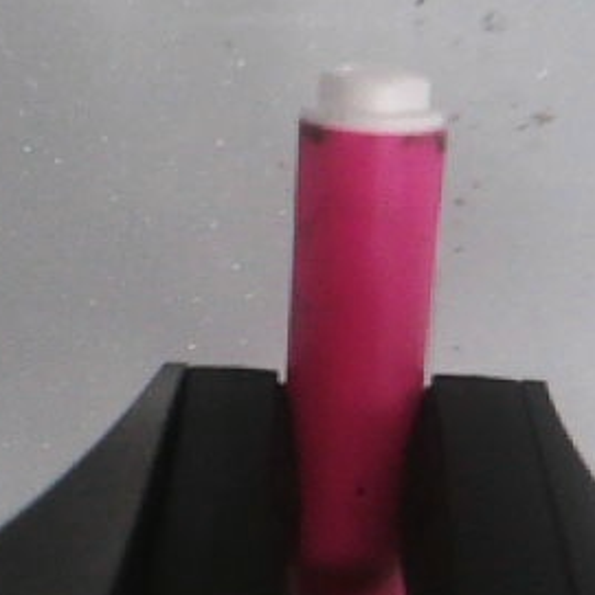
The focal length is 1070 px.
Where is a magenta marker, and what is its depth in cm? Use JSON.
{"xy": [376, 137], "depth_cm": 10.0}
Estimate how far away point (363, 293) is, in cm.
10.4
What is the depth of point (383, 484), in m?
0.110
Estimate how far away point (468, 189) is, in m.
0.149
